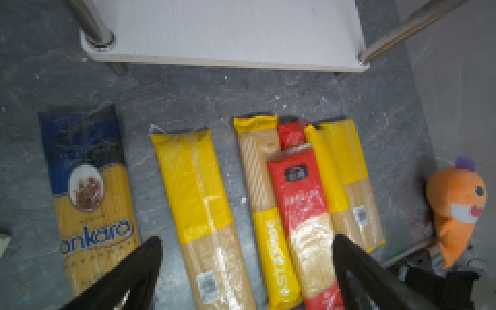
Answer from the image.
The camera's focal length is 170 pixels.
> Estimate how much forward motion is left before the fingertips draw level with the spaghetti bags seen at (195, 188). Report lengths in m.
0.147
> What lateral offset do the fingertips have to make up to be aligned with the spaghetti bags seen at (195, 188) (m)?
left by 0.075
